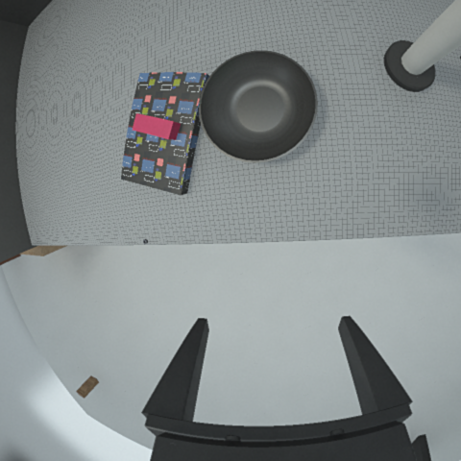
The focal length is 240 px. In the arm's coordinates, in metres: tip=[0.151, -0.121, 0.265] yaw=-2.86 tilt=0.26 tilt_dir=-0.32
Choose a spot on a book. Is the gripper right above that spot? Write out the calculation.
Book: pixel (157, 152)
Going straight down, the gripper lands at: (299, 213)
Gap right in the image ~ -0.242 m
Gap up in the image ~ 0.105 m
Image right, in the arm's axes = (cos(yaw), sin(yaw)) = (cos(-2.86), sin(-2.86)) = (-0.961, -0.278)
Image up, in the arm's axes = (-sin(yaw), cos(yaw)) = (0.278, -0.961)
Move = gap right * image right + gap up * image up = -0.242 * (-0.961, -0.278) + 0.105 * (0.278, -0.961) = (0.262, -0.034) m
New position = tip + move = (0.151, -0.121) + (0.262, -0.034) = (0.413, -0.155) m
Distance to move = sqrt(0.262**2 + (-0.034)**2) = 0.264 m
Lined up (within 0.02 m)? 0.264 >= 0.02, so no
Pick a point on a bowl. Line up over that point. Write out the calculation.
Bowl: pixel (257, 106)
Going straight down, the gripper lands at: (299, 213)
Gap right in the image ~ -0.067 m
Gap up in the image ~ 0.172 m
Image right, in the arm's axes = (cos(yaw), sin(yaw)) = (cos(-2.86), sin(-2.86)) = (-0.961, -0.278)
Image up, in the arm's axes = (-sin(yaw), cos(yaw)) = (0.278, -0.961)
Move = gap right * image right + gap up * image up = -0.067 * (-0.961, -0.278) + 0.172 * (0.278, -0.961) = (0.112, -0.147) m
New position = tip + move = (0.151, -0.121) + (0.112, -0.147) = (0.263, -0.268) m
Distance to move = sqrt(0.112**2 + (-0.147)**2) = 0.185 m
Lined up before moving (within 0.02 m)? 0.185 >= 0.02, so no
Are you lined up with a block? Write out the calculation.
Block: pixel (157, 127)
Going straight down, the gripper lands at: (299, 213)
Gap right in the image ~ -0.225 m
Gap up in the image ~ 0.145 m
Image right, in the arm's axes = (cos(yaw), sin(yaw)) = (cos(-2.86), sin(-2.86)) = (-0.961, -0.278)
Image up, in the arm's axes = (-sin(yaw), cos(yaw)) = (0.278, -0.961)
Move = gap right * image right + gap up * image up = -0.225 * (-0.961, -0.278) + 0.145 * (0.278, -0.961) = (0.257, -0.077) m
New position = tip + move = (0.151, -0.121) + (0.257, -0.077) = (0.408, -0.198) m
Distance to move = sqrt(0.257**2 + (-0.077)**2) = 0.268 m
Lined up (within 0.02 m)? 0.268 >= 0.02, so no
